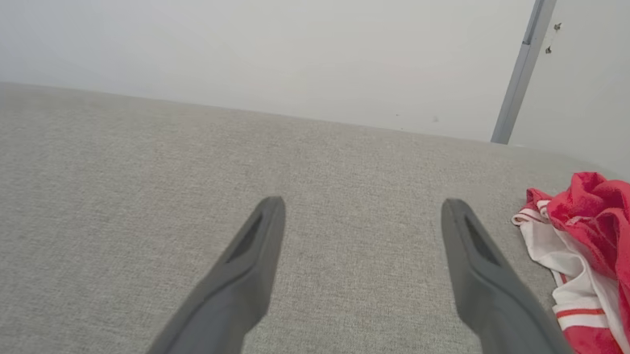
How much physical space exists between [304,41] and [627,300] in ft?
1.662

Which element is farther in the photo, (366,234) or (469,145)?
(469,145)

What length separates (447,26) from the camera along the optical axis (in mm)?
555

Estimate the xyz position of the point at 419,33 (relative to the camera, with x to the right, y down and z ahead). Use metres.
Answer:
(0.155, -0.214, 0.566)

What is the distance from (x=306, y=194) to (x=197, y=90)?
40.5cm

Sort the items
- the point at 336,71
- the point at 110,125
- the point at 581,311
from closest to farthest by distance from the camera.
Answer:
the point at 581,311 < the point at 110,125 < the point at 336,71

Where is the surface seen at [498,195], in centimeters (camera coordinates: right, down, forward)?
(16.7, 1.8, 35.0)

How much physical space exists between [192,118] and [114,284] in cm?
22.8

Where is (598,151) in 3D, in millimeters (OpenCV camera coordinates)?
(527, -45, 688)

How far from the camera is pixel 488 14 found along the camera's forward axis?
1.765 feet

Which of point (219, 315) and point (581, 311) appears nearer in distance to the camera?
point (219, 315)

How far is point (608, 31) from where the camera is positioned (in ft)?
1.909

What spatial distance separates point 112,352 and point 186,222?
0.096 m

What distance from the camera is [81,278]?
0.254m

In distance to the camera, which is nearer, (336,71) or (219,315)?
(219,315)

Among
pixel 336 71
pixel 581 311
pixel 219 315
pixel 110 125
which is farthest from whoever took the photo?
pixel 336 71

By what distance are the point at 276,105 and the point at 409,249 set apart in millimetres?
425

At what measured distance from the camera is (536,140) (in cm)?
69.2

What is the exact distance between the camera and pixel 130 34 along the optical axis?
62.4 centimetres

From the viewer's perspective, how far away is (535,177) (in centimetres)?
39.3

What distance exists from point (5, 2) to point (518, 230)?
30.50 inches

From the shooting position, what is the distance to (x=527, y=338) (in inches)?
2.67

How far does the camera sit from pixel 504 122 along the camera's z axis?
0.637 metres
